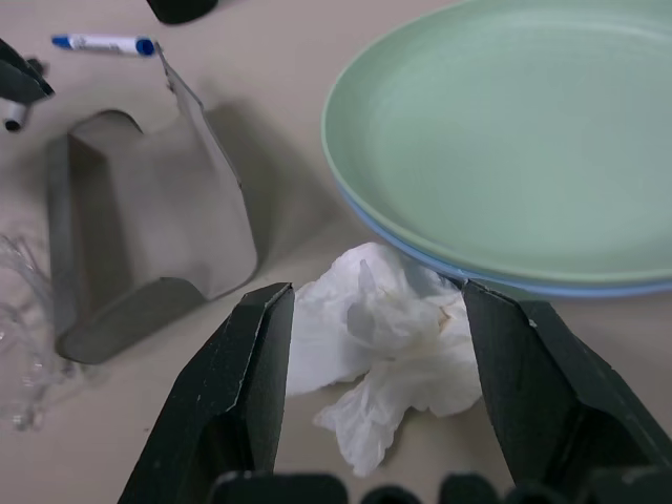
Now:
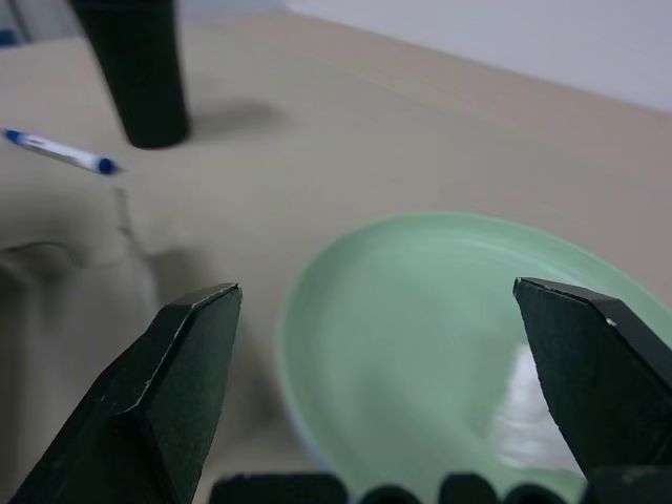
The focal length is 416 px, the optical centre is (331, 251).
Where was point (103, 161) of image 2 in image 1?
[141, 42]
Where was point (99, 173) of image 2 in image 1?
[142, 57]
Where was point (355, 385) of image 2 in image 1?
[409, 176]
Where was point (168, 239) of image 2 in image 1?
[216, 96]
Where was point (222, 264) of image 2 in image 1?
[269, 105]
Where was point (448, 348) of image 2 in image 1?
[503, 132]
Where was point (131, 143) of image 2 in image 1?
[162, 21]
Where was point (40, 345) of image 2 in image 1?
[130, 199]
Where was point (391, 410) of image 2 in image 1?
[446, 192]
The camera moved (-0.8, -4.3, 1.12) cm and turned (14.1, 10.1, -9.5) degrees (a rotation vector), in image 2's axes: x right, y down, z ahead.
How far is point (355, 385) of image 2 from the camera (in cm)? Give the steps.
Match in image 1: (409, 176)
Lens distortion: small
With the camera's turn undone = (409, 176) rotated by (-14.1, -10.1, 9.5) degrees = (337, 287)
Parallax in y = 287 - 385 = -98 px
Pixels from centre = 287 - 251 = 36 px
Depth = (focal length * move down - pixels from centre * move ahead) / parallax = (416 * (-4.3) - 36 * 1.12) / (-98) = (-1788.8 - 40.32) / (-98) = -1829.12 / (-98) = 18.7 cm
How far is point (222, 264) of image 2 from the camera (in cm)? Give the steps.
Match in image 1: (269, 105)
Lens distortion: small
With the camera's turn undone = (269, 105) rotated by (-14.1, -10.1, 9.5) degrees = (214, 195)
Parallax in y = 195 - 264 = -69 px
Pixels from centre = 195 - 251 = -56 px
Depth = (focal length * move down - pixels from centre * move ahead) / parallax = (416 * (-4.3) - (-56) * 1.12) / (-69) = (-1788.8 - (-62.72)) / (-69) = -1726.08 / (-69) = 25.0 cm
